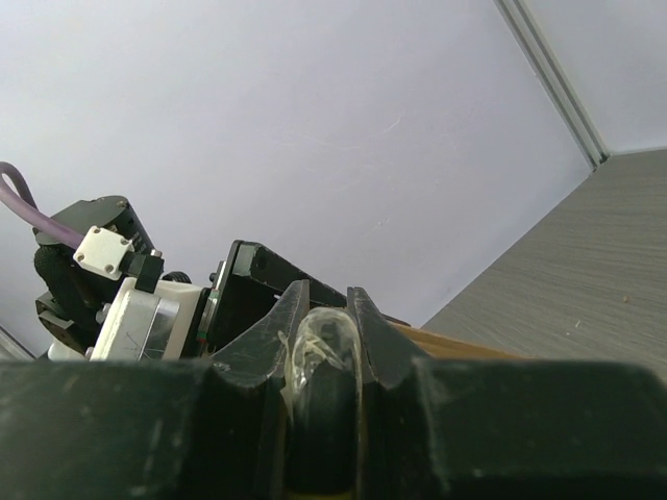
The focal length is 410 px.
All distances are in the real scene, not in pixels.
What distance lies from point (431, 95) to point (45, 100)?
0.630 metres

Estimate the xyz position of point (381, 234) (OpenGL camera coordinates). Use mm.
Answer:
(85, 27, -746)

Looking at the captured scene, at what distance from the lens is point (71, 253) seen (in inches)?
9.45

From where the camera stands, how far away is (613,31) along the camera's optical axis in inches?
25.32

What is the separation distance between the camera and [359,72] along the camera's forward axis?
2.316 ft

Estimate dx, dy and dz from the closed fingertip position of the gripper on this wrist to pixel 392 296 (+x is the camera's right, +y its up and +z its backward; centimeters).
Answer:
(11.0, -6.9, -61.4)

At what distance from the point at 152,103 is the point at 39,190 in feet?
0.718

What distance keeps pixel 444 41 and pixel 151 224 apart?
23.77 inches

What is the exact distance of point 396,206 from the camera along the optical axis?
2.449 feet

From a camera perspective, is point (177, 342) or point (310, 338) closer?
point (310, 338)

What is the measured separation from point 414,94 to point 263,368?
2.417 ft

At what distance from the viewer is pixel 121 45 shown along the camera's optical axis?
624 mm

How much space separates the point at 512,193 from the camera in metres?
0.794

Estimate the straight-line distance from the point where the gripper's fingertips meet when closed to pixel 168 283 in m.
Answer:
0.094

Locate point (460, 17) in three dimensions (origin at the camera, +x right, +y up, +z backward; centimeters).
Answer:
(22.7, 42.1, -73.2)

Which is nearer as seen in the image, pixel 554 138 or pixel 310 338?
pixel 310 338

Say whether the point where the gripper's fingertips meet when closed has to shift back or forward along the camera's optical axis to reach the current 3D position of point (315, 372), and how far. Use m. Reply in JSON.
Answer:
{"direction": "back", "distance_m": 0.068}

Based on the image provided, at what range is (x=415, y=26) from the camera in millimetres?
717

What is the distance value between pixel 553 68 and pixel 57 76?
0.851m

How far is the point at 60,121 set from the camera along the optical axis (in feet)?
2.028

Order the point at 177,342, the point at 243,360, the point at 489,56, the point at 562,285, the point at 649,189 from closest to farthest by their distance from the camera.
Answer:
the point at 243,360 → the point at 177,342 → the point at 562,285 → the point at 649,189 → the point at 489,56

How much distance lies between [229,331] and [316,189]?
52.0 cm

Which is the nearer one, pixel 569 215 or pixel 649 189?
pixel 649 189

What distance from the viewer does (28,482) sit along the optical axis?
0.028 meters

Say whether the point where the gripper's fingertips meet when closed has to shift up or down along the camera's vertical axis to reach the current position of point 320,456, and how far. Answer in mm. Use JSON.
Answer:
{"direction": "down", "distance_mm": 21}

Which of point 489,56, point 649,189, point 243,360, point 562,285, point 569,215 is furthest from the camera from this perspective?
point 489,56

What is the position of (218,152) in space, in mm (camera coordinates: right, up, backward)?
(-193, 160, -672)
